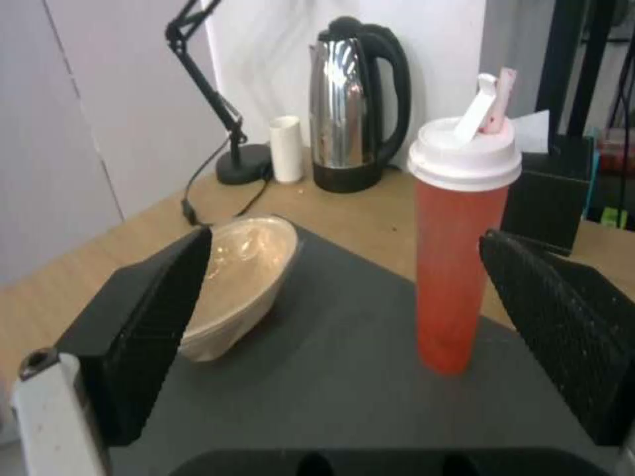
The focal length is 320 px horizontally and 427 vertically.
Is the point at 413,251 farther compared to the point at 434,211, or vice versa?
the point at 413,251

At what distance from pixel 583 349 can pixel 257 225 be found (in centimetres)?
41.9

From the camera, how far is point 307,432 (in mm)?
312

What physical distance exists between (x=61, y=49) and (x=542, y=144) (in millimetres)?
1134

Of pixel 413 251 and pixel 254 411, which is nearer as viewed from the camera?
pixel 254 411

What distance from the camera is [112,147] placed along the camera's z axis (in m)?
0.996

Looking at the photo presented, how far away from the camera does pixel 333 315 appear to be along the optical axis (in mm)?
419

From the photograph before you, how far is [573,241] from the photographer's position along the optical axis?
444mm

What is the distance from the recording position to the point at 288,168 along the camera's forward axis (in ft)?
2.277

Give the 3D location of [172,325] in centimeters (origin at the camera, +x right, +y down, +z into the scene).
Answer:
(-4.2, 1.9, 9.2)

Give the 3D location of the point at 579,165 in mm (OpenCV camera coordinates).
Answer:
(354, -74, 436)

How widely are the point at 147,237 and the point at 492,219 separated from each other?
1.967 ft

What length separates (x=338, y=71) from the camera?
583mm

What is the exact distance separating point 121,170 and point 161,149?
0.132 metres

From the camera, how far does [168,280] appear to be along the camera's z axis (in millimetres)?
91

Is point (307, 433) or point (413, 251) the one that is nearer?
point (307, 433)

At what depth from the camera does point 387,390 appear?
33.4cm
